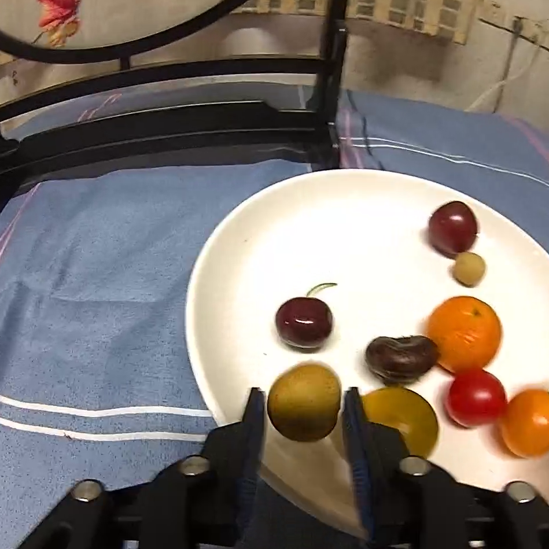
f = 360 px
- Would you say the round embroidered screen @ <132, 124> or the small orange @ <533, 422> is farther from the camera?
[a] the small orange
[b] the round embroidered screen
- [b] the round embroidered screen
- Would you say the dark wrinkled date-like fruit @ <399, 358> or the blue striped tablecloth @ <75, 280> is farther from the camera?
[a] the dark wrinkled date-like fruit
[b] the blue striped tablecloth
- [b] the blue striped tablecloth
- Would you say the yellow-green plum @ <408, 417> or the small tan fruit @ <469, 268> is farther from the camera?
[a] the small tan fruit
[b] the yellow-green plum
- [a] the small tan fruit
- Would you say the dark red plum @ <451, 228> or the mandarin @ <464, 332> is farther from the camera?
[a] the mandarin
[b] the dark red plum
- [b] the dark red plum
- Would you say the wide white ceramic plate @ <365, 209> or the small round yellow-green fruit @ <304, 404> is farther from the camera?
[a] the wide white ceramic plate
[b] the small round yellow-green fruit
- [a] the wide white ceramic plate
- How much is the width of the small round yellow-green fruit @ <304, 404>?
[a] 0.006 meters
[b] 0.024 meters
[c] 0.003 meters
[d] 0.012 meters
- [b] 0.024 meters
